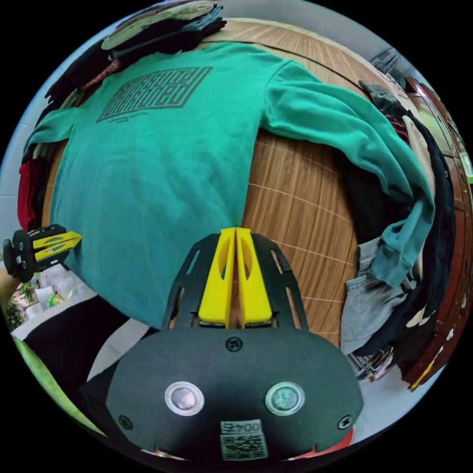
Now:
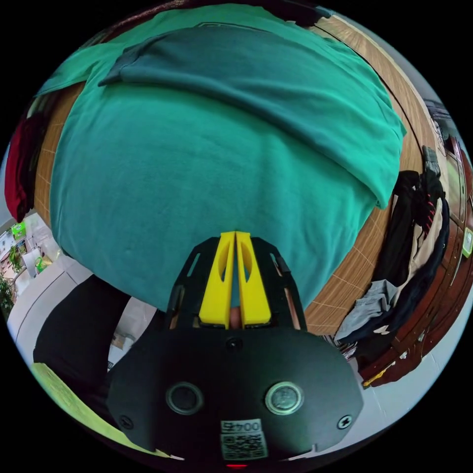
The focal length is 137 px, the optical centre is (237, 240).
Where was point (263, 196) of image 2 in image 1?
[134, 171]
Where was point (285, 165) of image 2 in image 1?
[147, 145]
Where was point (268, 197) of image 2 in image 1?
[137, 170]
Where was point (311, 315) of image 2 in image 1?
hidden
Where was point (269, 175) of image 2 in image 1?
[137, 156]
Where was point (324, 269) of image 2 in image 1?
[212, 219]
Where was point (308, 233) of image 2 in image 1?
[173, 184]
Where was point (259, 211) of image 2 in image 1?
[132, 182]
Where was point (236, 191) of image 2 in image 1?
[121, 176]
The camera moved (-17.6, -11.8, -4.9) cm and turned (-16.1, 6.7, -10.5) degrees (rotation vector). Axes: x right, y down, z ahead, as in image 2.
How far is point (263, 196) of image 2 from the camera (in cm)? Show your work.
Same point in image 1: (134, 171)
Lens distortion: too large to triangulate
Depth: about 15.1 cm
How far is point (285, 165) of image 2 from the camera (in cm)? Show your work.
Same point in image 1: (147, 145)
Lens distortion: too large to triangulate
Depth: about 13.9 cm
